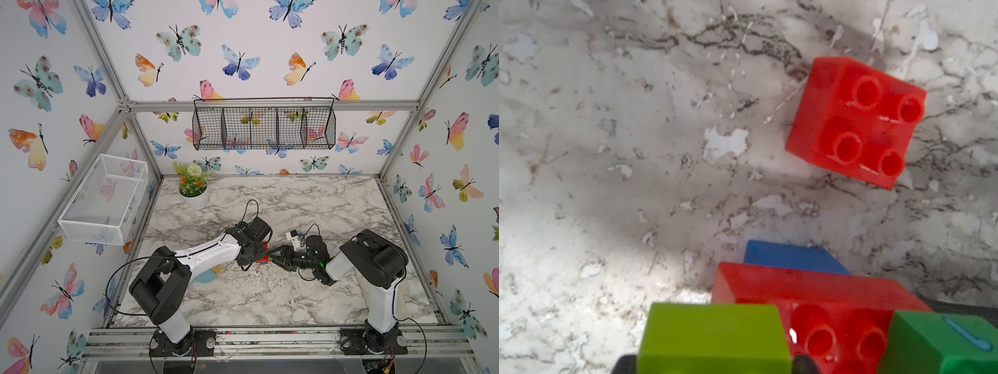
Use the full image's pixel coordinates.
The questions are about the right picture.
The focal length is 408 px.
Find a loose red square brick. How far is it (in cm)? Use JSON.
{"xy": [856, 120], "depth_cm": 12.4}
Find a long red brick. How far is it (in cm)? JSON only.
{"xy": [805, 300], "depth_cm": 10.9}
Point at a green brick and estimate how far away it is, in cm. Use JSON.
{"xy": [950, 362], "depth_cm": 9.7}
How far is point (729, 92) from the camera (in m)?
0.135
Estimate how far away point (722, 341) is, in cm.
7.9
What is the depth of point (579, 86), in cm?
12.4
